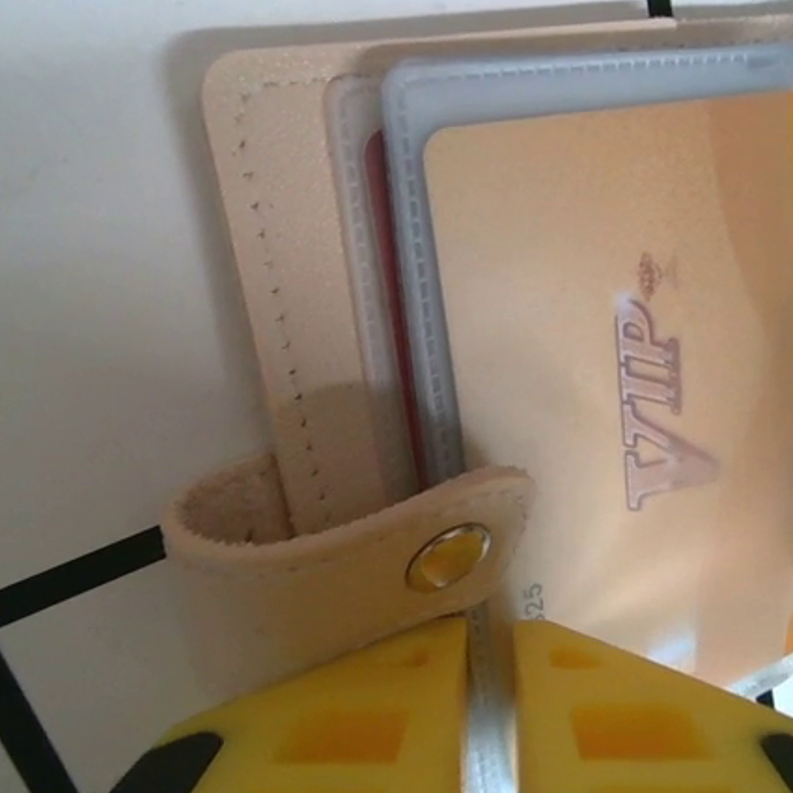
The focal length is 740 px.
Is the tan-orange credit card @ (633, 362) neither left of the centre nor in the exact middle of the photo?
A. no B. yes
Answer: B. yes
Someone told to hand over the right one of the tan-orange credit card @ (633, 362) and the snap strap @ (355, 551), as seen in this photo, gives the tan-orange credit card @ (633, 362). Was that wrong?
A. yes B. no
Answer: B. no
